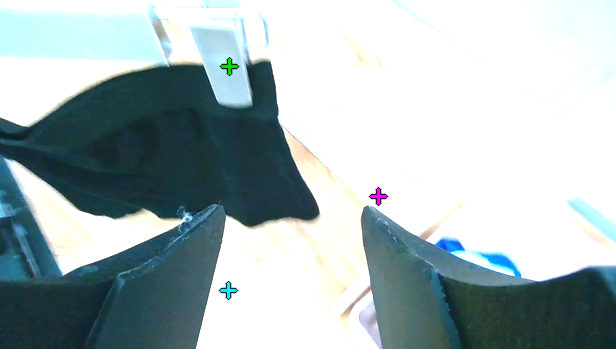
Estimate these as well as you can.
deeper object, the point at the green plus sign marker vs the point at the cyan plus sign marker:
point at the cyan plus sign marker
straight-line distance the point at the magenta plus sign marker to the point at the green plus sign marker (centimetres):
28.2
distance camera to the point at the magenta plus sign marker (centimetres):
39.0
